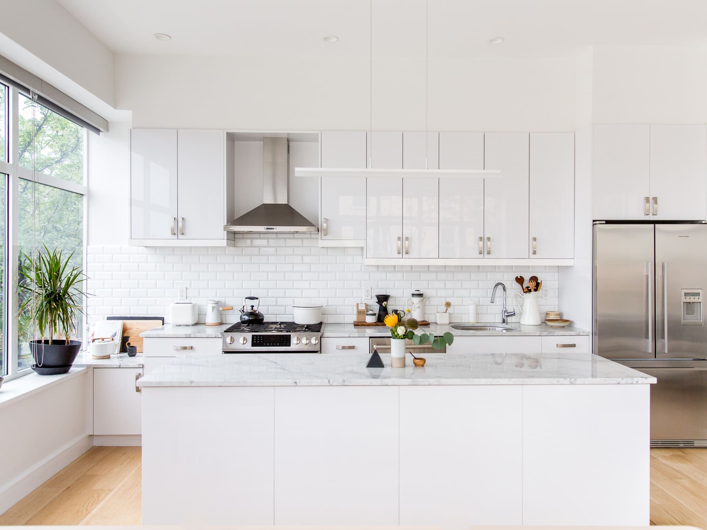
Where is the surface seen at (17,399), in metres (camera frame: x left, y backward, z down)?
(2.13, -2.83, 0.85)

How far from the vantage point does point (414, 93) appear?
12.9ft

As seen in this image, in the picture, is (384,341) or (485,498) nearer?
(485,498)

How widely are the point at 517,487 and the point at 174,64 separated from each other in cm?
406

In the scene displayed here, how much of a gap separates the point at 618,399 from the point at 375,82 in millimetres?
3067

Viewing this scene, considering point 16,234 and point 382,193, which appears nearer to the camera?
point 16,234

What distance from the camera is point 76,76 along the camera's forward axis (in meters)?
3.33

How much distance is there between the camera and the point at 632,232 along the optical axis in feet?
11.8

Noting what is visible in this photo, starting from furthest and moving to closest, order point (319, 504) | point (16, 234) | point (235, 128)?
point (235, 128), point (16, 234), point (319, 504)

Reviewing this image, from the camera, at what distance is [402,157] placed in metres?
3.90

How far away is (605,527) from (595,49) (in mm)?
3867

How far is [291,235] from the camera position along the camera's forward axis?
4.23 meters

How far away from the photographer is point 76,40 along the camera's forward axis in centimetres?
329

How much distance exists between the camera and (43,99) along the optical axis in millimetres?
3383

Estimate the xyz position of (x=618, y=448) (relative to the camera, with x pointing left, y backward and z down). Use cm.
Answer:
(-132, -219, 91)

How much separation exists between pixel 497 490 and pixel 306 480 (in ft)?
3.06

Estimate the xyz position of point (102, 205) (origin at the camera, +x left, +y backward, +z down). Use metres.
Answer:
(2.35, -4.17, -0.56)

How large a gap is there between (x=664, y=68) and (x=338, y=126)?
277cm

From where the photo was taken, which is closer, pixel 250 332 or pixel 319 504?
pixel 319 504

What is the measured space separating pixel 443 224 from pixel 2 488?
360 cm

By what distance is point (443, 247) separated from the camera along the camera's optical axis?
12.9 feet

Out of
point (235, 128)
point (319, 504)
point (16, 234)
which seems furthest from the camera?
point (235, 128)

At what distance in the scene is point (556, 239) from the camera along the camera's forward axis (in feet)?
12.9
